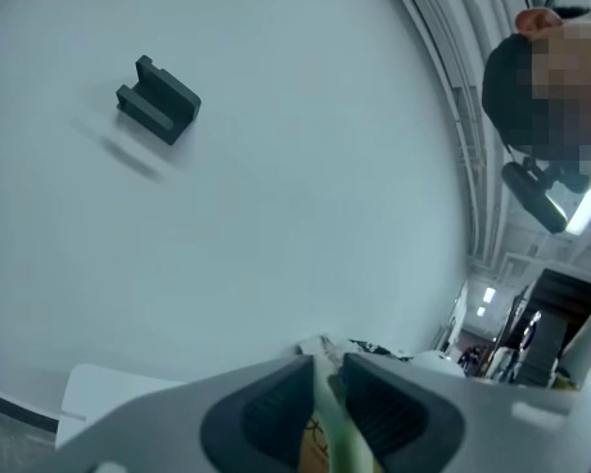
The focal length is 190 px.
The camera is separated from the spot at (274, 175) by 575 mm.
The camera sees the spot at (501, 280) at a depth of 2614 mm.
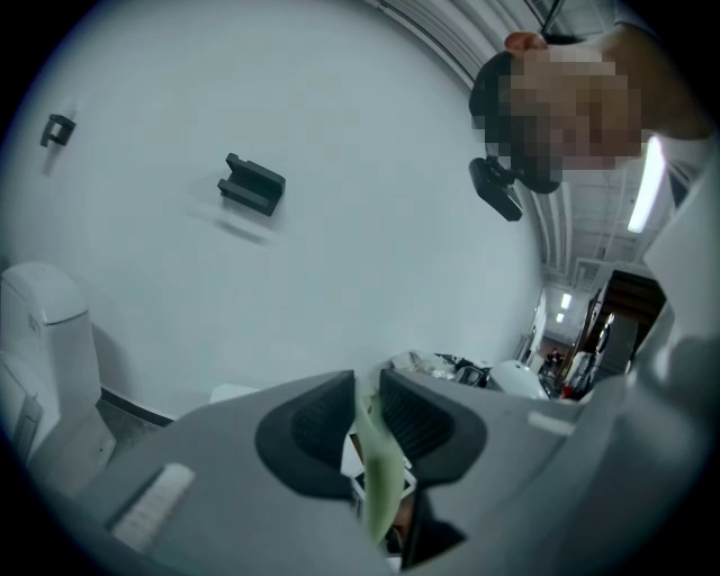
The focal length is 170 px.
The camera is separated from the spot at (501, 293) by 1337 mm.
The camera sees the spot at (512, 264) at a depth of 1390 mm.
